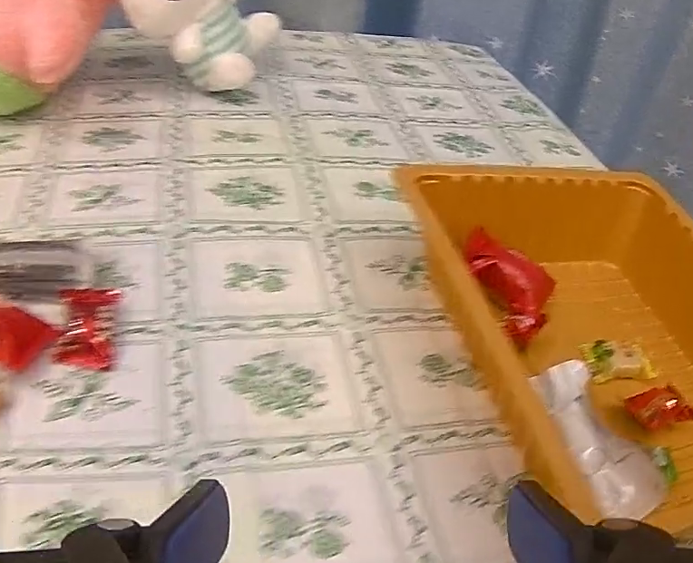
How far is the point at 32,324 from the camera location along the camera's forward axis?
0.338m

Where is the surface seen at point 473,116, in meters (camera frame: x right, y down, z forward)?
(0.123, -0.163, 0.645)

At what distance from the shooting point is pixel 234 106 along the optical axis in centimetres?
59.2

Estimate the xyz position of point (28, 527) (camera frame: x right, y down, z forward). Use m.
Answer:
(-0.142, 0.106, 0.264)

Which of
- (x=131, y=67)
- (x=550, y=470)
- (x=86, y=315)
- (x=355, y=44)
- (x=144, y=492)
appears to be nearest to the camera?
(x=550, y=470)

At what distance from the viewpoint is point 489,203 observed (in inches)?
17.26

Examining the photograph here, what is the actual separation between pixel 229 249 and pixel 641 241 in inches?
11.52

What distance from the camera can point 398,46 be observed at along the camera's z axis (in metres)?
0.780

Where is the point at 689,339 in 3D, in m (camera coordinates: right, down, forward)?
(0.230, 0.036, 0.415)

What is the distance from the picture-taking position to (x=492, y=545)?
11.48 inches

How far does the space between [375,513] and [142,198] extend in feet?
0.902

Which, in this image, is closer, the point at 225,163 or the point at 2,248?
the point at 2,248

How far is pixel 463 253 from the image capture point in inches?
16.93

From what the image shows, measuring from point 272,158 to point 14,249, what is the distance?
0.216 m

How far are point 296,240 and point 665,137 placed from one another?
0.717 m

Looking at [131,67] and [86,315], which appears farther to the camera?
[131,67]

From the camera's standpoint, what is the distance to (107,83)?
603 millimetres

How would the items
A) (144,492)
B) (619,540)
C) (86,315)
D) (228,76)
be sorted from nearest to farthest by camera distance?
(619,540) < (144,492) < (86,315) < (228,76)

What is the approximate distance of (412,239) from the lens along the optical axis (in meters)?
0.468

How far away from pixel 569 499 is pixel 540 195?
25.5 cm

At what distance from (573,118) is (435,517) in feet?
2.612

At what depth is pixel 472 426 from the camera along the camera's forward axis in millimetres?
346

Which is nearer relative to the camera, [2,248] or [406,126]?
[2,248]
